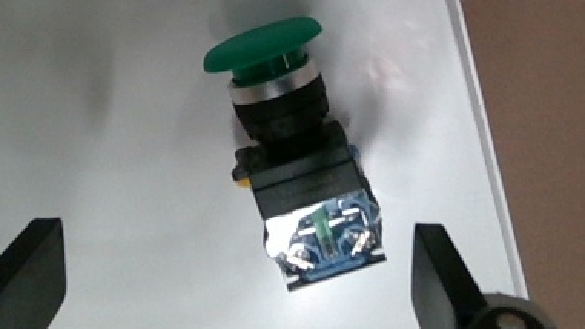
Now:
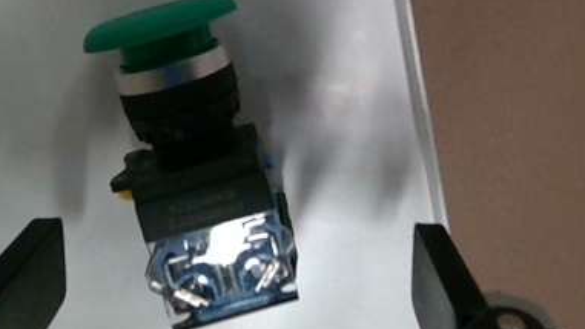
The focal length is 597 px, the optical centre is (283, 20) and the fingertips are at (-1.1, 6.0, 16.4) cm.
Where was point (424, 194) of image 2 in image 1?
[483, 174]
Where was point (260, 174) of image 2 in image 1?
[349, 162]
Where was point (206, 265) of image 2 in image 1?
[311, 236]
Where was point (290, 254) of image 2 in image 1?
[378, 224]
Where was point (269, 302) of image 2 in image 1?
[363, 263]
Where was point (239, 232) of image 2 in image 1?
[336, 208]
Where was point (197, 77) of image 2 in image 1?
[294, 88]
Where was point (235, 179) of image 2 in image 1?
[330, 167]
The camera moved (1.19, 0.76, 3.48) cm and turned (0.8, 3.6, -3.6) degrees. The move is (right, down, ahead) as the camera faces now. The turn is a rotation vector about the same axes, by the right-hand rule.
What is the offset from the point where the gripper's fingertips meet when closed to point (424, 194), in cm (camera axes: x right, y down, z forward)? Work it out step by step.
In image 1: (483, 174)
Lens distortion: small
With the camera's turn undone = (483, 174) rotated by (-0.8, -3.6, 3.6) degrees = (433, 191)
Shift in x = 433 - 424 = 9 px, too small to triangulate
Estimated depth ≈ 18.5 cm
Right of the camera = (x - centre x) × depth / focal length = (424 - 283) × 18.5 / 597 = 4.4 cm
Down from the camera = (y - centre y) × depth / focal length = (194 - 20) × 18.5 / 597 = 5.4 cm
Offset = (right, down, depth) - fingertips = (4.4, 5.4, 18.5) - (-1.1, 6.0, 16.4) = (5.5, -0.6, 2.1) cm
Is that point where the fingertips would close? no
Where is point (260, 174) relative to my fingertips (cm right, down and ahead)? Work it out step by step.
In image 1: (349, 162)
Lens distortion: small
With the camera's turn undone = (349, 162) rotated by (-0.8, -3.6, 3.6) degrees = (302, 173)
Shift in x = 302 - 260 = 42 px
Pixels from centre = 302 - 283 = 19 px
Depth = (focal length × move right - pixels from centre × move ahead) / shift = (597 × 1.19 - 19 × 3.48) / 42 = (710.43 - 66.12) / 42 = 644.31 / 42 = 15.3 cm
Right of the camera = (x - centre x) × depth / focal length = (260 - 283) × 15.3 / 597 = -0.6 cm
Down from the camera = (y - centre y) × depth / focal length = (174 - 20) × 15.3 / 597 = 3.9 cm
Offset = (right, down, depth) - fingertips = (-0.6, 3.9, 15.3) - (-1.1, 6.0, 16.4) = (0.5, -2.1, -1.1) cm
Is that point where the fingertips would close? no
